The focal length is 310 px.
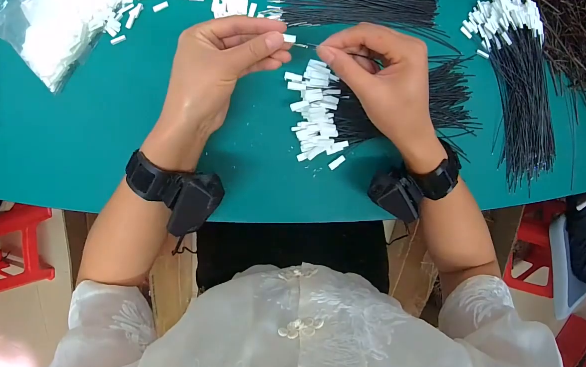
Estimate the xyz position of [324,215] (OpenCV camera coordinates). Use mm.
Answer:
(36, 37, 351)

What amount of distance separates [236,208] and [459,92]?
31.8 centimetres

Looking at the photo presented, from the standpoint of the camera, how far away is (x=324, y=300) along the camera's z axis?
302 millimetres

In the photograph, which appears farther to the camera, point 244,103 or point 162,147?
point 244,103

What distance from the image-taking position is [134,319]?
253 millimetres

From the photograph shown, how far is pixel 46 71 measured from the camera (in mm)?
262

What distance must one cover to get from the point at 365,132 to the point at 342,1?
0.529 feet

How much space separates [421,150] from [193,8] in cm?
29.5

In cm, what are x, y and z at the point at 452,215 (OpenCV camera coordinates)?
(16.6, 3.8, 28.8)

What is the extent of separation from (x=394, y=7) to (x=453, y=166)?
0.696ft

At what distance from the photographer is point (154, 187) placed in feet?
0.82

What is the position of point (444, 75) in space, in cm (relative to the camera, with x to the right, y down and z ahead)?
(20.2, -13.0, 34.6)

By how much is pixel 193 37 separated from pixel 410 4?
0.28m

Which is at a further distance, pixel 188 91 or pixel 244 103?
pixel 244 103

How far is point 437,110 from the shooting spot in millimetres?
346

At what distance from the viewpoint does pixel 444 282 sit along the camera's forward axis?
0.34 m

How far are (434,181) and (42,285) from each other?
1.38m

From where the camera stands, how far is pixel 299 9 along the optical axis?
319 mm

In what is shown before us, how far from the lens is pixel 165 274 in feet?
2.48

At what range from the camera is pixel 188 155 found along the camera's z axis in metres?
0.26
